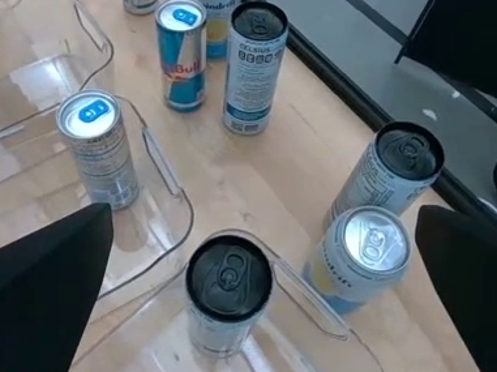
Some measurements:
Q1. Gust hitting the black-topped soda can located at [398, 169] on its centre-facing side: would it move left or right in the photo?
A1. right

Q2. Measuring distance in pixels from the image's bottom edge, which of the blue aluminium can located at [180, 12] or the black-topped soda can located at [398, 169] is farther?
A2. the blue aluminium can

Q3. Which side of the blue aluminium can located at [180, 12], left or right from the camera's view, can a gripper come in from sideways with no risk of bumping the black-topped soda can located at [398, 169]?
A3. left

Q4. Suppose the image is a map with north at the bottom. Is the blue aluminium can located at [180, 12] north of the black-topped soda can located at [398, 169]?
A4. no

